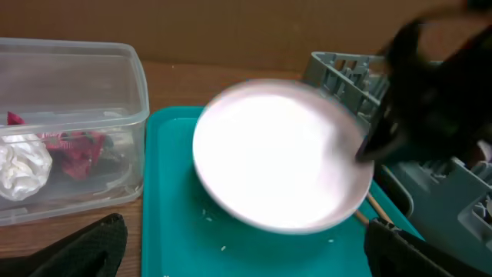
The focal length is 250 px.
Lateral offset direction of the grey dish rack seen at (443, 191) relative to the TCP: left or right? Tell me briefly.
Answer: right
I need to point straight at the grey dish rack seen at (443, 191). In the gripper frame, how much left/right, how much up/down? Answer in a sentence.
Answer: You'd move 223 mm to the right and 105 mm down.
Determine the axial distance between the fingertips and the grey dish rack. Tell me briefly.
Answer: Something like 155 mm.
